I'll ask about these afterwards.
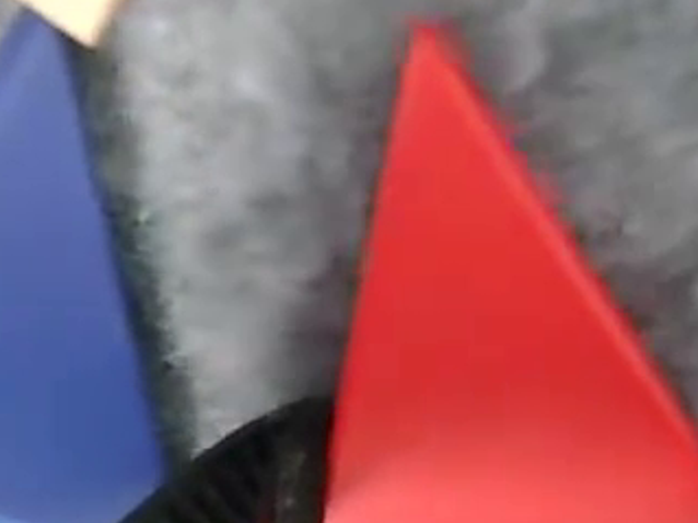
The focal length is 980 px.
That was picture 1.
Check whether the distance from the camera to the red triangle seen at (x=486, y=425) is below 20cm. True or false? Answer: True
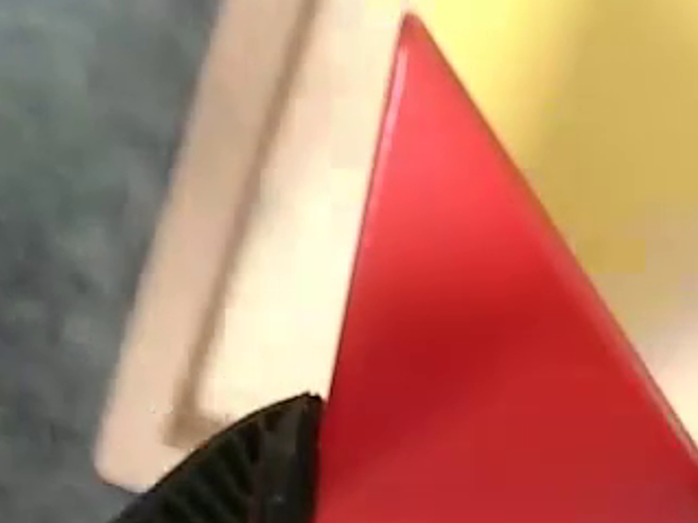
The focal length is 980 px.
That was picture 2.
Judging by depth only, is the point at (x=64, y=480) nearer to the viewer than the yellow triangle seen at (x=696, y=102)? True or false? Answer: False
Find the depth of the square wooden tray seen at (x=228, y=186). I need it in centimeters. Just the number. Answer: 15.2
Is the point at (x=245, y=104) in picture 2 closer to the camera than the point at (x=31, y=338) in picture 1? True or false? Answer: False
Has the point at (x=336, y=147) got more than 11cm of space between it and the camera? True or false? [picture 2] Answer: True
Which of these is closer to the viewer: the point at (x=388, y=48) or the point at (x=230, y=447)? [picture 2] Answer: point at (x=230, y=447)
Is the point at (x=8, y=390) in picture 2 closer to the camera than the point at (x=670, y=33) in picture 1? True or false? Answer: False
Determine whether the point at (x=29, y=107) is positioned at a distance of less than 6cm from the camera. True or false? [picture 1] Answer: False
